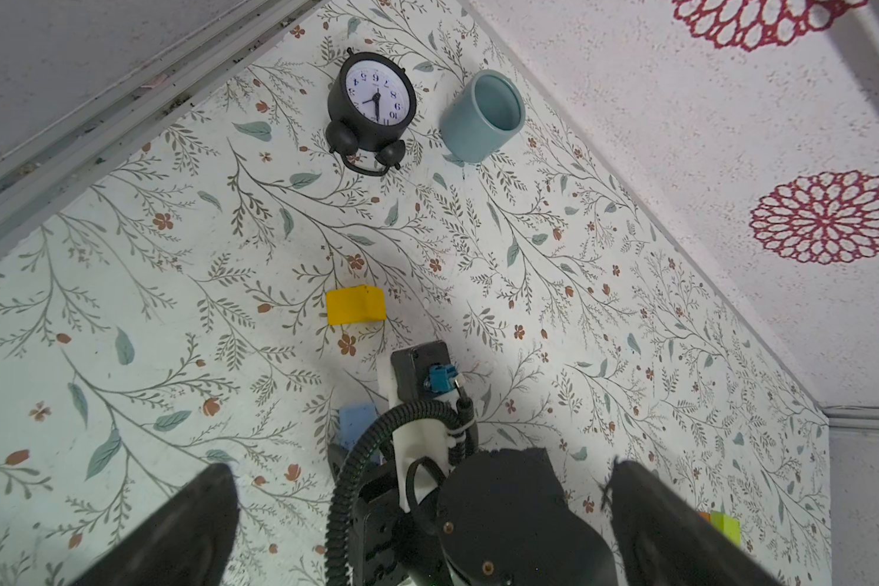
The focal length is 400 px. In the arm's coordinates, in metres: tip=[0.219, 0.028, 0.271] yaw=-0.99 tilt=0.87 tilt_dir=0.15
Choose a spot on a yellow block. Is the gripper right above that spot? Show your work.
Yellow block: pixel (354, 305)
Going straight down, the gripper lands at: (279, 419)
Offset right in the image: about 0.053 m
Offset up in the image: about 0.091 m
Image right, in the arm's axes = (cos(yaw), sin(yaw)) = (cos(-0.99), sin(-0.99)) = (0.549, -0.836)
Image up, in the arm's axes = (-sin(yaw), cos(yaw)) = (0.836, 0.549)
Move = offset right * image right + offset up * image up = 0.053 * (0.549, -0.836) + 0.091 * (0.836, 0.549) = (0.105, 0.006) m
Goal = tip + move = (0.219, 0.028) + (0.105, 0.006) = (0.324, 0.034) m
Length of the move = sqrt(0.105^2 + 0.006^2) = 0.105 m
Lined up (within 0.02 m)? 0.105 >= 0.02, so no
